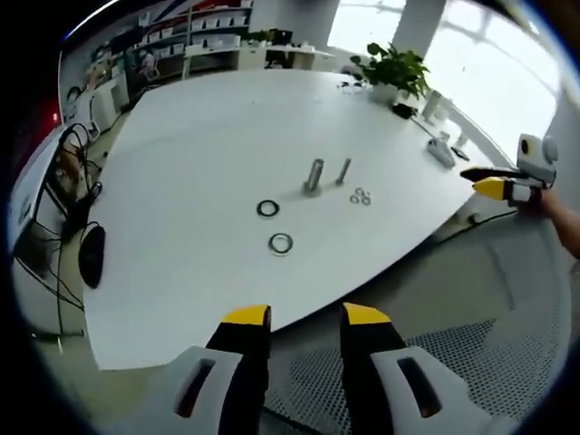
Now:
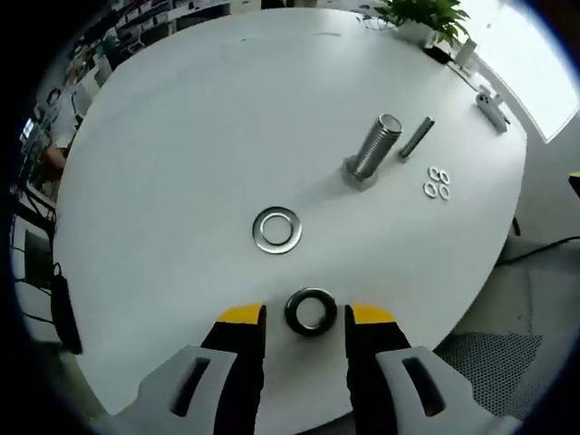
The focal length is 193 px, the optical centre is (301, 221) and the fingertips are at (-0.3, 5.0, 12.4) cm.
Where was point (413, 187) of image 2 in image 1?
[345, 198]
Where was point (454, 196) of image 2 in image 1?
[374, 204]
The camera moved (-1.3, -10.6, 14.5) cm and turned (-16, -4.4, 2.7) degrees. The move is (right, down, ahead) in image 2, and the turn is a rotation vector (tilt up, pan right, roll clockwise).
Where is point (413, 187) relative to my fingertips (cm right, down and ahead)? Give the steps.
Match in image 1: (345, 198)
Lens distortion: too large to triangulate
Depth ≈ 16.7 cm
Right of the camera ≈ 11.2 cm
Down from the camera ≈ -3.4 cm
From the fingertips = (right, down, depth) - fingertips = (11.2, -3.4, 16.7) - (-0.3, 5.0, 12.4) = (11.5, -8.4, 4.3) cm
Between the fingers? no
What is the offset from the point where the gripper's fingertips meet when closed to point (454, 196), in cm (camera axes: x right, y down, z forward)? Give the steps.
Match in image 1: (374, 204)
Lens distortion: too large to triangulate
Depth ≈ 17.1 cm
Right of the camera ≈ 17.8 cm
Down from the camera ≈ -2.9 cm
From the fingertips = (right, down, depth) - fingertips = (17.8, -2.9, 17.1) - (-0.3, 5.0, 12.4) = (18.1, -7.9, 4.7) cm
Between the fingers? no
